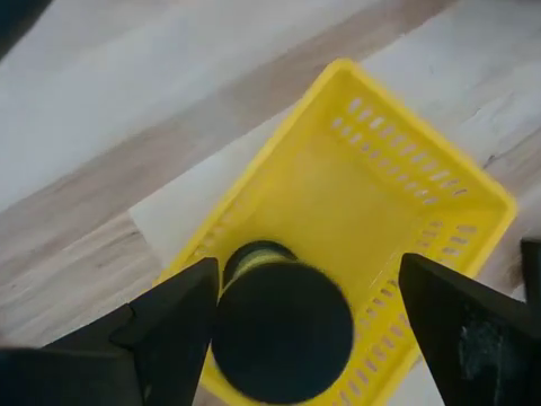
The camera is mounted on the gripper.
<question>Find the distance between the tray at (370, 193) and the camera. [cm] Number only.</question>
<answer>22.3</answer>
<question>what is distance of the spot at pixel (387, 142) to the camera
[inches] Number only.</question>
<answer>7.7</answer>
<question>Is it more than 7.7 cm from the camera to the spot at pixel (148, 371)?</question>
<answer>no</answer>
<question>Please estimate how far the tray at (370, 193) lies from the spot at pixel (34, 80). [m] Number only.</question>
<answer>0.206</answer>
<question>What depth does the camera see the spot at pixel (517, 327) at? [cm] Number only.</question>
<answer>6.2</answer>
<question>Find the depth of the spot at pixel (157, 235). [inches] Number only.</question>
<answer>8.4</answer>
